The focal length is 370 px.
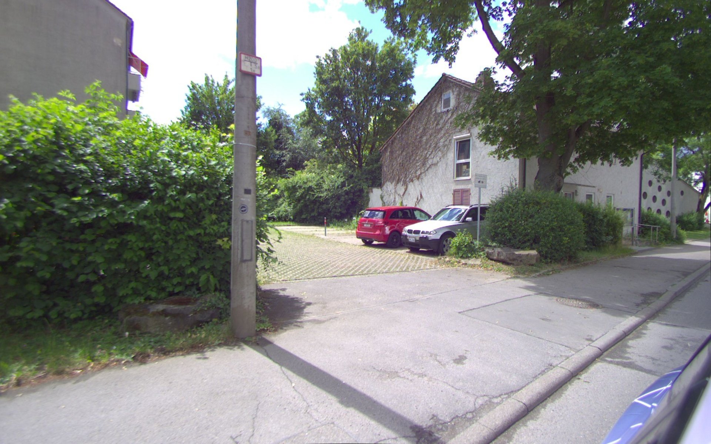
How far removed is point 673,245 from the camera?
19213mm

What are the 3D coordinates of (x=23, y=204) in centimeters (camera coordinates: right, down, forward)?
(-340, -13, 383)

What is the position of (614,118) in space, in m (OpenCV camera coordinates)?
(8.69, -3.16, 12.13)

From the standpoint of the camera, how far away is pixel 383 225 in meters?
13.7

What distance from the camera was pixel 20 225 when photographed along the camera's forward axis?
405 centimetres

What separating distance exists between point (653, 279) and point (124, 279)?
10.5 metres

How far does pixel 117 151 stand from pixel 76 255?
1240mm

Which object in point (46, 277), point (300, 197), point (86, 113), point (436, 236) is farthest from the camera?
point (300, 197)

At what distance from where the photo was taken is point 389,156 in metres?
24.5

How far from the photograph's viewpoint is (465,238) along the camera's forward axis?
10873 millimetres

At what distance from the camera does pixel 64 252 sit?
3897 mm

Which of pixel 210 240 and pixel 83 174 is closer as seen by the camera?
pixel 83 174

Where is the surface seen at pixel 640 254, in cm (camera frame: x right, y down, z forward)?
(1072, 132, 1362)

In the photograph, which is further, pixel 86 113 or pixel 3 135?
pixel 86 113

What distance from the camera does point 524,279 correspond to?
798 cm

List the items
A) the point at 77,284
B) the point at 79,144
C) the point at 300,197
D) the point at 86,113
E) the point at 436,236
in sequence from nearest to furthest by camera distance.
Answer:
1. the point at 77,284
2. the point at 79,144
3. the point at 86,113
4. the point at 436,236
5. the point at 300,197

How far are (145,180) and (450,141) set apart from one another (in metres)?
17.8

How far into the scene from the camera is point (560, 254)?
1008cm

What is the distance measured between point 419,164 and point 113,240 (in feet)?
63.8

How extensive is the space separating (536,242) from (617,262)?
2990 millimetres

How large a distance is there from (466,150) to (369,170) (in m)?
8.88

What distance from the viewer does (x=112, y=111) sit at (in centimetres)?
513
